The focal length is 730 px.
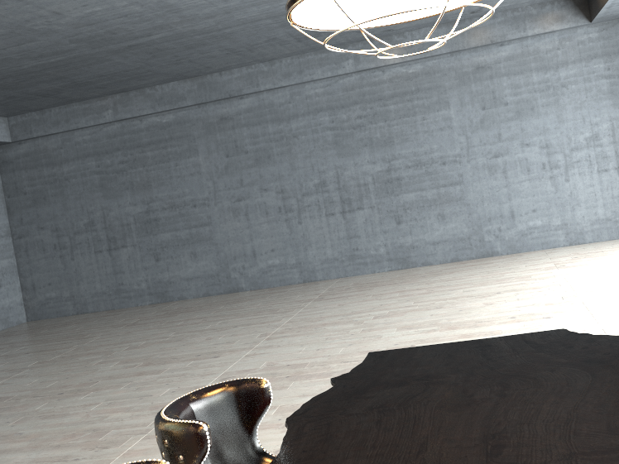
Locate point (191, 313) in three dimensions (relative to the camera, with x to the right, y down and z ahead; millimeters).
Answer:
(-2053, 1410, 12822)

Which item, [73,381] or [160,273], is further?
[160,273]

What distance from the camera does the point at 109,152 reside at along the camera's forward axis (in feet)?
49.5

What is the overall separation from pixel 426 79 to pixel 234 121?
3.81 metres

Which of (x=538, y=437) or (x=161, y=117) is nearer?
(x=538, y=437)

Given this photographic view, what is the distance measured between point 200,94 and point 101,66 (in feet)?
8.71

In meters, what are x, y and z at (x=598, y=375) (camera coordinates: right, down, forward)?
(1.00, 0.49, 2.54)

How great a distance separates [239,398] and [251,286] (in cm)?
1209

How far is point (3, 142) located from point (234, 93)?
5103 mm

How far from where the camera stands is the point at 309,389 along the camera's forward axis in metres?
6.50

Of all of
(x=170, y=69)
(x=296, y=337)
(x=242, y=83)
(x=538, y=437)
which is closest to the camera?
(x=538, y=437)

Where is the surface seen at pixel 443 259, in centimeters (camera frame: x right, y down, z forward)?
(250, 51, 1372)

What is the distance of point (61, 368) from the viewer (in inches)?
378

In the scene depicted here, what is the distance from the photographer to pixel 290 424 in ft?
8.44

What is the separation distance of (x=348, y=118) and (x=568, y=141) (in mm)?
3996

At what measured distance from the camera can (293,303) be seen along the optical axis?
466 inches

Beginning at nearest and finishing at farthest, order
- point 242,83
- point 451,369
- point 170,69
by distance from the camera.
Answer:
point 451,369 → point 170,69 → point 242,83

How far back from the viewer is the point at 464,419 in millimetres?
2320

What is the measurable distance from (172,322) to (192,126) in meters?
4.37

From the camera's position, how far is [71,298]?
1557cm

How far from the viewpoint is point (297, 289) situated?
44.8 ft

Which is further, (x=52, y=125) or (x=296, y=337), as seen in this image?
(x=52, y=125)

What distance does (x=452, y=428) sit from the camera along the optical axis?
2.27 metres
